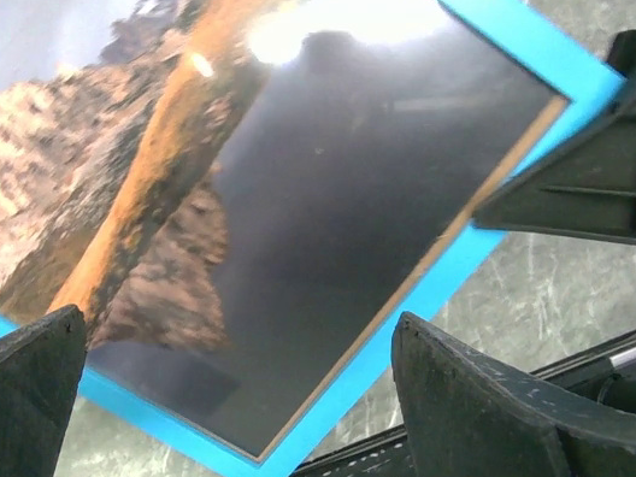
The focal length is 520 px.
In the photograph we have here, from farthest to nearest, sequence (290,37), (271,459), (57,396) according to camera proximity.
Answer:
(271,459), (290,37), (57,396)

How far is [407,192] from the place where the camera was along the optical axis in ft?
0.941

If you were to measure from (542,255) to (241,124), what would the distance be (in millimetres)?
362

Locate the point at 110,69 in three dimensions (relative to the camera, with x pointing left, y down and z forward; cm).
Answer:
(10.4, -8.5, 25.3)

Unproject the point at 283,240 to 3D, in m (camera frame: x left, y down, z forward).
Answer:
(0.020, 0.001, 0.290)

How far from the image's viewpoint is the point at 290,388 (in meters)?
0.321

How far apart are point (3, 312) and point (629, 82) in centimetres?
35.5

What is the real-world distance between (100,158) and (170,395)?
0.488 ft

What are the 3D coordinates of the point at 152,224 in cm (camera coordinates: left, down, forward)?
(9.3, -0.8, 28.2)

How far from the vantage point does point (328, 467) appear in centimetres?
40.0

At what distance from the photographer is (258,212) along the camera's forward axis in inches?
11.20

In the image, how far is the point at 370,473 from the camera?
41.0cm

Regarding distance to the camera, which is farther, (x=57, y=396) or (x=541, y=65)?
(x=541, y=65)

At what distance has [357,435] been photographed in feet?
1.358

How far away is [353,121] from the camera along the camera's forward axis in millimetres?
271

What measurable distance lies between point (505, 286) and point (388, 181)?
26.0cm

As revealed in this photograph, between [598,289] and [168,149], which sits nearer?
[168,149]

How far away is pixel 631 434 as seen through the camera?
0.069m

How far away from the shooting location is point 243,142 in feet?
0.890

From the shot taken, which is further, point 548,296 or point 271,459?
point 548,296

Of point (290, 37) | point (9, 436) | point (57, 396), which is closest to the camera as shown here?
point (9, 436)

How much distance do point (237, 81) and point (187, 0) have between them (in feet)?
0.143

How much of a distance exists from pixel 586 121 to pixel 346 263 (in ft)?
0.458
